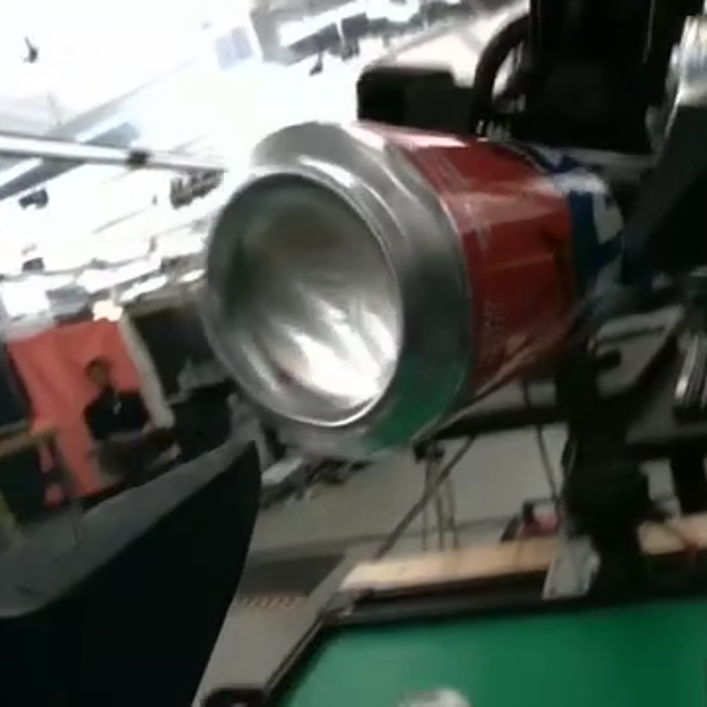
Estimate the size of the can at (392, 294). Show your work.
True size ≈ 8.2 cm
Opposite edges: (206, 269), (572, 319)
Size in pixels = sqrt((572 - 206)^2 + (319 - 269)^2) = 369 px
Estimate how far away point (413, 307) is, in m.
0.11
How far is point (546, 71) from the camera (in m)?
0.25
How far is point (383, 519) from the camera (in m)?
3.51
